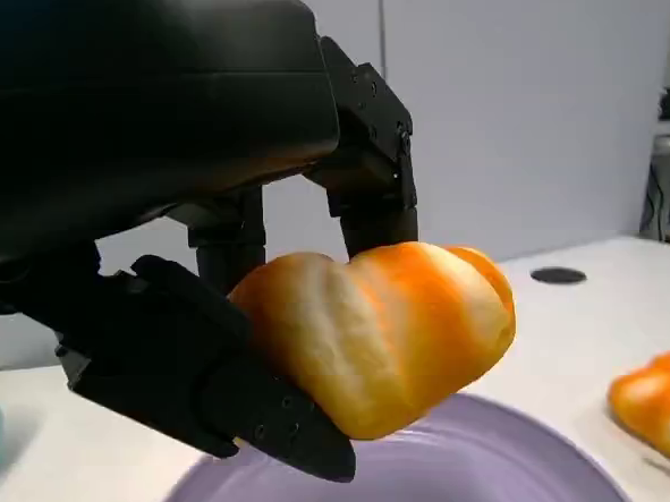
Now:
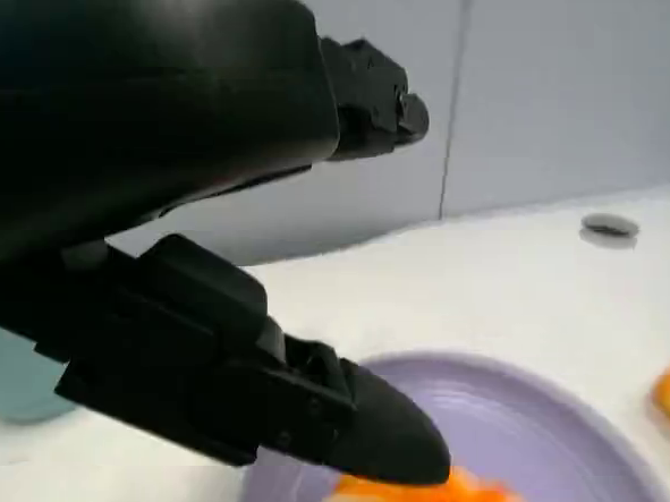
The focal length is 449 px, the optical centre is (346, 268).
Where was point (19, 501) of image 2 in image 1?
out of view
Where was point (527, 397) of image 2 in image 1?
[480, 425]
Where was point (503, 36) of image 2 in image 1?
[432, 110]
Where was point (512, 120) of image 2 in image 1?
[452, 184]
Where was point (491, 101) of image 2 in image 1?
[429, 167]
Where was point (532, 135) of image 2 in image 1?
[472, 197]
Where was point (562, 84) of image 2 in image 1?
[493, 150]
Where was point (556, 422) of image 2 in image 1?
[510, 446]
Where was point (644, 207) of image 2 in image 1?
[588, 257]
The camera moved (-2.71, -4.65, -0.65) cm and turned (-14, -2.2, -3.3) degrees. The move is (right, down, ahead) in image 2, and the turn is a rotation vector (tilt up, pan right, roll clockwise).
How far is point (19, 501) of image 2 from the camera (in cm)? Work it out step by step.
Same point in image 1: out of view, so can't triangulate
Depth by eye ≈ 24.4 cm
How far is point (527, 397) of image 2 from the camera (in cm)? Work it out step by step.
Same point in image 1: (480, 425)
Lens distortion: small
With the camera's turn undone = (480, 425) rotated by (14, 2.2, 3.3) degrees = (485, 318)
Disparity in y = 318 - 397 = -79 px
Pixels from centre = 318 - 268 = 50 px
Depth = (focal length × move down - pixels from centre × move ahead) / disparity = (449 × (-4.65) - 50 × (-0.65)) / (-79) = (-2087.85 - (-32.5)) / (-79) = -2055.35 / (-79) = 26.0 cm
